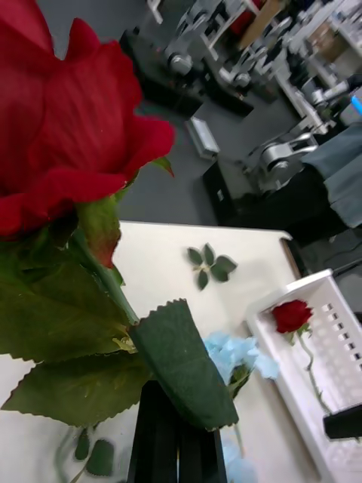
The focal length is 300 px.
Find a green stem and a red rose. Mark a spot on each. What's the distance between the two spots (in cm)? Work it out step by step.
Green stem: pixel (318, 395), depth ≈ 62.6 cm
Red rose: pixel (293, 315), depth ≈ 62.3 cm
Difference in the image plane ≈ 18.0 cm
Depth difference = 62.6 - 62.3 = 0.3 cm
Distance = √(difference in the image plane² + depth difference²) = √(18.0² + 0.3²) = 18.0 cm
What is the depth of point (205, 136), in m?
2.577
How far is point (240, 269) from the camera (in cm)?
71.2
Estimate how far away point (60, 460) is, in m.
0.317
